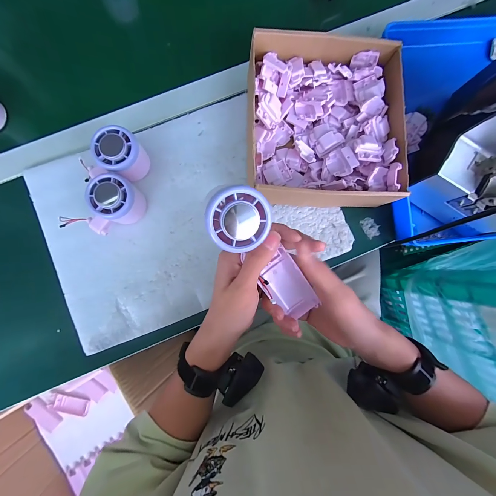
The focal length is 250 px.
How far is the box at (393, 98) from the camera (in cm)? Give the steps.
Edges: (327, 32), (327, 206)
Physical size ≈ 23.8 cm
Apparent size = 206 − 32 = 174 px
Distance from the camera = focal length × physical size / apparent size = 250 × 23.8 / 174 = 34.2 cm
